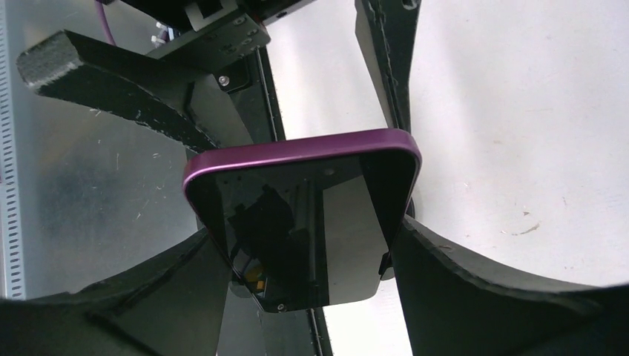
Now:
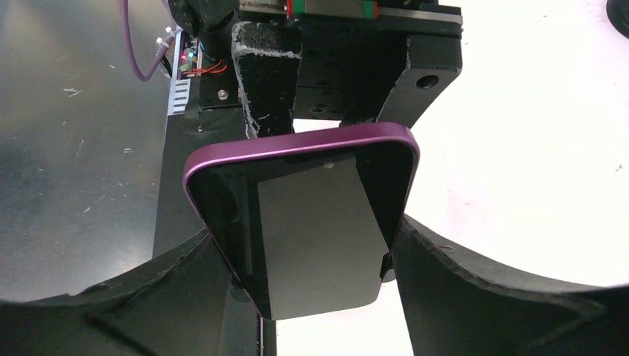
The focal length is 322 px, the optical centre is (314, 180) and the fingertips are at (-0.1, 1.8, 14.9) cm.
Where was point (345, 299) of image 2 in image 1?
[344, 294]
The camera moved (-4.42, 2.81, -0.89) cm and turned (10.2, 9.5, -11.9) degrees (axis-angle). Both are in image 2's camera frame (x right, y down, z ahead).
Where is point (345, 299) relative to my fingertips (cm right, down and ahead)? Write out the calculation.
Match in image 1: (344, 294)
Lens distortion: small
Corrected for the turn = (344, 294) rotated by (-10.2, -9.5, 11.9) degrees = (258, 362)
Shift in x = 258 - 345 = -87 px
Pixels from centre = 258 - 314 = -56 px
Depth = (focal length × move right - pixels from centre × move ahead) / shift = (322 × (-4.42) - (-56) × (-0.89)) / (-87) = (-1423.24 - 49.84) / (-87) = -1473.08 / (-87) = 16.9 cm
Right of the camera = (x - centre x) × depth / focal length = (345 - 314) × 16.9 / 322 = 1.6 cm
Down from the camera = (y - centre y) × depth / focal length = (299 - 180) × 16.9 / 322 = 6.2 cm
Offset = (right, down, depth) - fingertips = (1.6, 6.2, 16.9) - (-0.1, 1.8, 14.9) = (1.7, 4.4, 2.0) cm
Between the fingers? no
